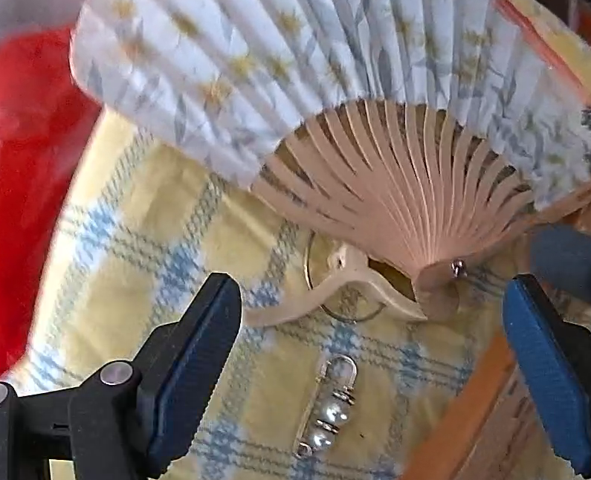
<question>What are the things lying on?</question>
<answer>A yellow and blue plaid cloth</answer>
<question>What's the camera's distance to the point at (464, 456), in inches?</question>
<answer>5.1 in</answer>
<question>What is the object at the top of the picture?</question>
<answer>An open folding fan</answer>
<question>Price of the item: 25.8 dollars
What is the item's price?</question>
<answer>25.8 dollars</answer>
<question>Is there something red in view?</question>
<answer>Yes, at the left edge</answer>
